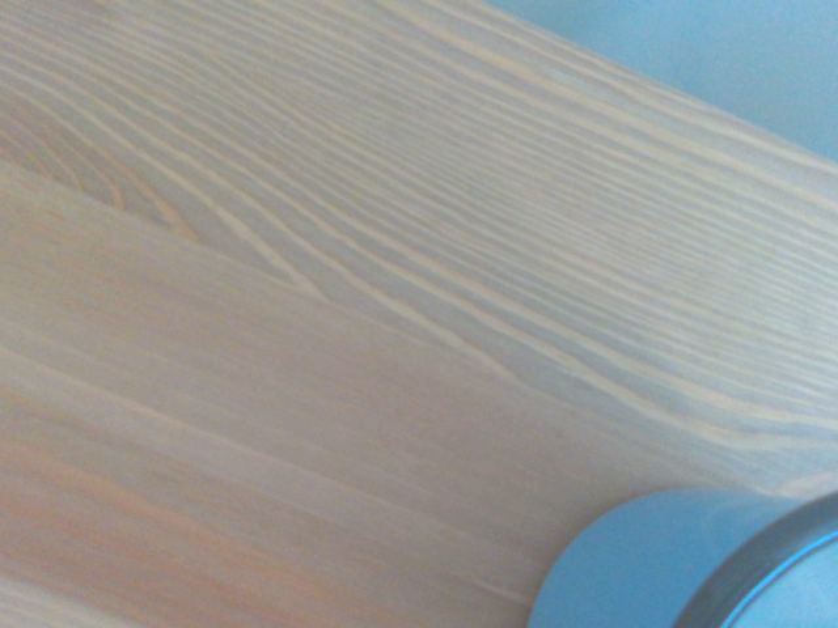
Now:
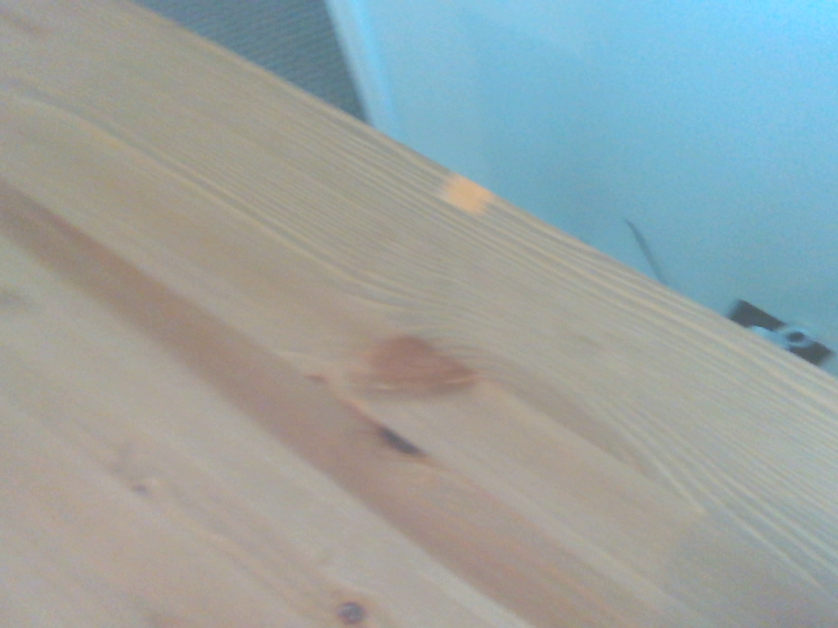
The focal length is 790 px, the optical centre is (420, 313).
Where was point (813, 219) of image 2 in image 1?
out of view
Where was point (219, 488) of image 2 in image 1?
out of view
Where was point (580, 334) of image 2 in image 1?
[110, 18]
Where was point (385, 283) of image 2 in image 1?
out of view
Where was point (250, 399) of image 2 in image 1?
out of view
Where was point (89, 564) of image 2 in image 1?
out of view
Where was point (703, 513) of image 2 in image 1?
[365, 312]
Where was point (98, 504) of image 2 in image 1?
out of view
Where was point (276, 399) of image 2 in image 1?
out of view
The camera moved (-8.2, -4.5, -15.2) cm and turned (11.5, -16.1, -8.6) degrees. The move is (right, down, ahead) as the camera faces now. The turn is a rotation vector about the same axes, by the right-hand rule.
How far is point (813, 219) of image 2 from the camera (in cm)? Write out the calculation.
In image 1: out of view, so can't triangulate
Depth by eye ≈ 59.8 cm
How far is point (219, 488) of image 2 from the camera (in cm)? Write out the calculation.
In image 1: out of view, so can't triangulate
Depth by eye ≈ 36.3 cm
